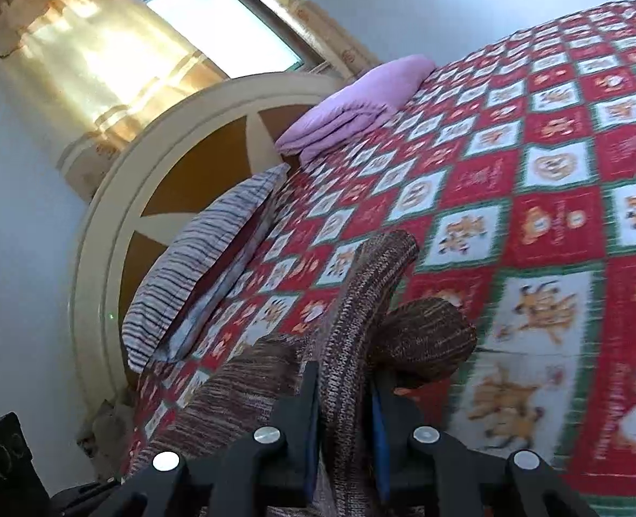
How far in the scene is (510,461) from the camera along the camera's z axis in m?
0.06

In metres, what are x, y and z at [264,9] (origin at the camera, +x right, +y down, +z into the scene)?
(-0.313, -1.360, 1.416)

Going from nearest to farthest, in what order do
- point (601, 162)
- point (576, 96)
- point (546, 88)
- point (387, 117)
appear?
1. point (601, 162)
2. point (576, 96)
3. point (546, 88)
4. point (387, 117)

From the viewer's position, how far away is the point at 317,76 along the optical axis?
143.1 cm

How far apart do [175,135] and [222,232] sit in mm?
569

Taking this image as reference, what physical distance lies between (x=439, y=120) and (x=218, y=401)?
2.069 ft

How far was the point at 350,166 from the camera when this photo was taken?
0.79 meters

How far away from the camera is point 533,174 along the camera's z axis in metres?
0.29

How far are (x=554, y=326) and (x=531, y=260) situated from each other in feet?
0.23

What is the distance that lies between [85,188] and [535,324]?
4.015ft

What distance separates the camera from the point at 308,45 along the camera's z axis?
1503mm

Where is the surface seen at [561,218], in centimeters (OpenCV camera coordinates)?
(20.5, -3.8, 22.4)

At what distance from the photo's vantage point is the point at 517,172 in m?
0.30

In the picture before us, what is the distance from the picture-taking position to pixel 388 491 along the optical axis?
6.0 centimetres

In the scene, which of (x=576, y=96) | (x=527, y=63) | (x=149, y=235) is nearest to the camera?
(x=576, y=96)

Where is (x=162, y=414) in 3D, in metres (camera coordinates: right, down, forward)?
(-0.294, 0.281, 0.515)

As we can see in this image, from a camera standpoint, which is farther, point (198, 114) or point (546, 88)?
point (198, 114)

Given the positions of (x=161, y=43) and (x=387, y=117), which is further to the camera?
(x=161, y=43)

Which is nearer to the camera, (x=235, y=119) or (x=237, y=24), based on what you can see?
(x=235, y=119)

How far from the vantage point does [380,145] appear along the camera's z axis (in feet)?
2.48

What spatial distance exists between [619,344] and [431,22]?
2028 mm

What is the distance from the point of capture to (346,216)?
562mm

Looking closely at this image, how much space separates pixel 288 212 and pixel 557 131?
28.03 inches
